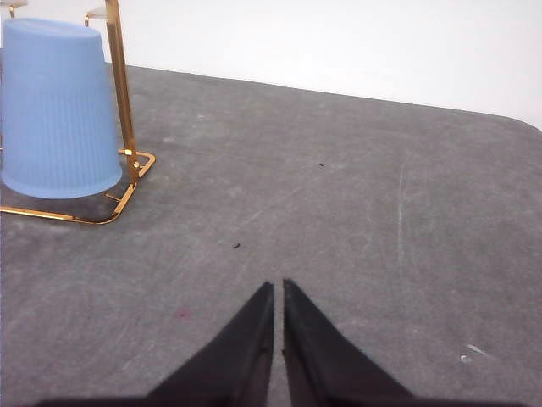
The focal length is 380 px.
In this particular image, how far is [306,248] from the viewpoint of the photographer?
1.054ft

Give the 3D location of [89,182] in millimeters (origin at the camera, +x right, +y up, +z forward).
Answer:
(-137, 14, 279)

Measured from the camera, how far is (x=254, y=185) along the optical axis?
0.397 m

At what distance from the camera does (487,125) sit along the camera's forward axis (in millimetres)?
633

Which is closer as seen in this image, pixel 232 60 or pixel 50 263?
pixel 50 263

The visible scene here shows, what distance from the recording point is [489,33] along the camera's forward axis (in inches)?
24.27

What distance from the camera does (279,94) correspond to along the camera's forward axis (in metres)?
0.652

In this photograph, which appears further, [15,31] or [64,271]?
[64,271]

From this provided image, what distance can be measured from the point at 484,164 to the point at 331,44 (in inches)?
12.59

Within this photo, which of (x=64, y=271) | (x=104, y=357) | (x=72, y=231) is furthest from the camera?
(x=72, y=231)

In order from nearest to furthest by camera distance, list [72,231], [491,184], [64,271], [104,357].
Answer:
[104,357]
[64,271]
[72,231]
[491,184]

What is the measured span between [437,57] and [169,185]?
0.511 meters

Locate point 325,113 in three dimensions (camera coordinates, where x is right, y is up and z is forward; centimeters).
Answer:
(7.4, 14.1, 60.4)

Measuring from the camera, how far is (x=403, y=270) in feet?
1.022

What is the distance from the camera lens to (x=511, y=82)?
653mm

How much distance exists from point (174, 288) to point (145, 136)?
0.255 meters

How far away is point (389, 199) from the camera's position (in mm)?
401

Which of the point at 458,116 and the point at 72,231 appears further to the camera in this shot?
the point at 458,116

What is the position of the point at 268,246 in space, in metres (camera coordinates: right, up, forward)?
(-0.009, -0.036, 0.318)

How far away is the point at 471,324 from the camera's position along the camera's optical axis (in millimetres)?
271

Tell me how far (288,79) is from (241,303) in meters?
0.516

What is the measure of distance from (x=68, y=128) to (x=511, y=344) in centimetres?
33.1

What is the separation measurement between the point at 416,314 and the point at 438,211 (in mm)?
152
